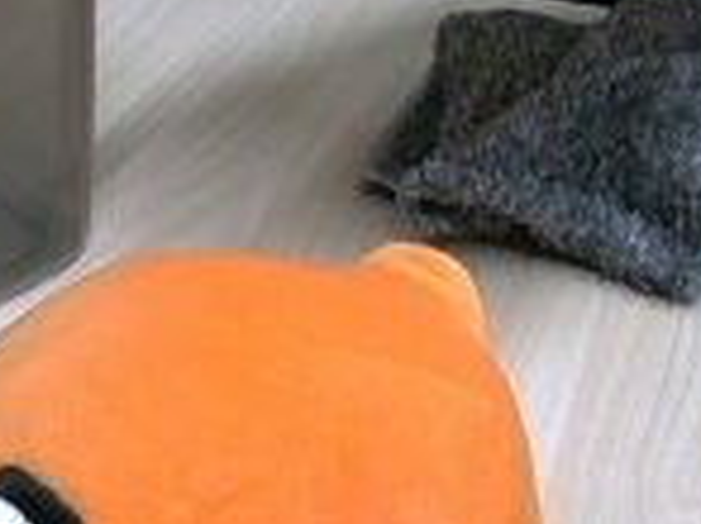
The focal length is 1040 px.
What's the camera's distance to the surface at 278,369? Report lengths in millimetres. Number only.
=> 145
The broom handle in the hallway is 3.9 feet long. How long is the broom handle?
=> The broom handle is 3.9 feet long.
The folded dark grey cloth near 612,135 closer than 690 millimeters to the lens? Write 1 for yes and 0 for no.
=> 1
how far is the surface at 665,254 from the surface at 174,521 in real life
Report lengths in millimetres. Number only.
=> 254
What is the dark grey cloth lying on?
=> a pale wood-grain surface
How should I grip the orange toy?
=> Squeeze it gently, as it looks soft and will give under pressure.
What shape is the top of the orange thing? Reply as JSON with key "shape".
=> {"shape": "rounded"}
